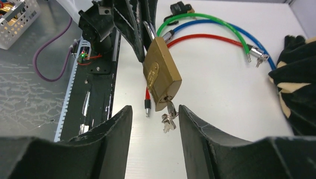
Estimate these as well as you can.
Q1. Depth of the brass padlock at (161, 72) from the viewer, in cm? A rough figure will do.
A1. 15

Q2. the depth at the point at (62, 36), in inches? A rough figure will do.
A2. 22

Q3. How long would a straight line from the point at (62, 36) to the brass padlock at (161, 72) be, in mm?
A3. 544

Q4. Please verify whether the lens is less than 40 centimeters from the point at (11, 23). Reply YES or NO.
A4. NO

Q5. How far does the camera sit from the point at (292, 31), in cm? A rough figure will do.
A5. 61

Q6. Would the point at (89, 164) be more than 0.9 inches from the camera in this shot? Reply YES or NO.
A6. YES

